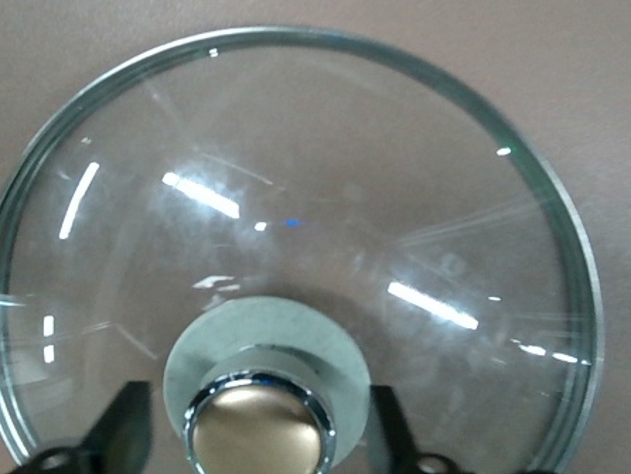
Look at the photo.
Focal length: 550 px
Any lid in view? yep
